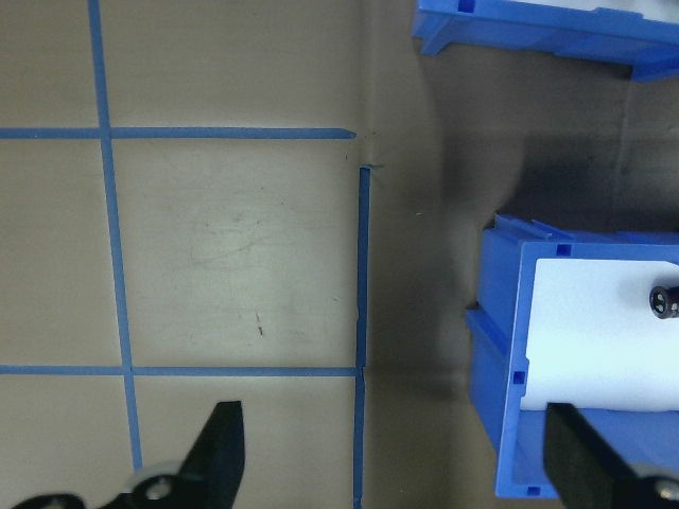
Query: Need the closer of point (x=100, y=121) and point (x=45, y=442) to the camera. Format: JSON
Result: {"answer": "point (x=100, y=121)"}
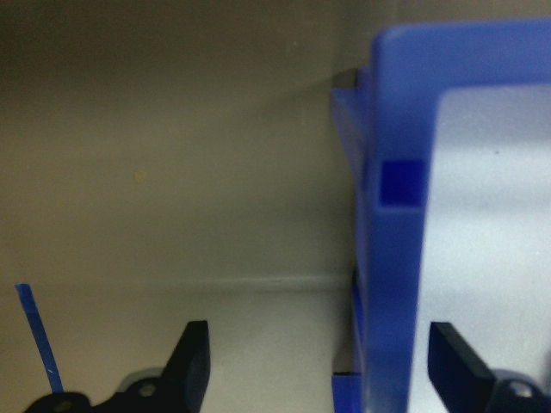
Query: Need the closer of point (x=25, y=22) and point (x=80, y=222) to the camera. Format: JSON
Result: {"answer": "point (x=25, y=22)"}
